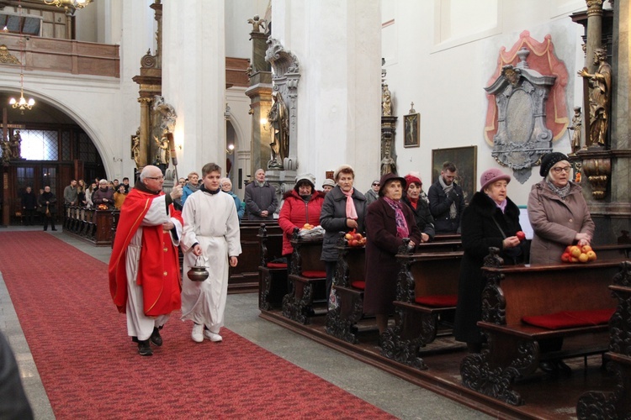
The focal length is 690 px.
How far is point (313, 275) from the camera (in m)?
7.262
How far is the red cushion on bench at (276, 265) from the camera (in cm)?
806.2
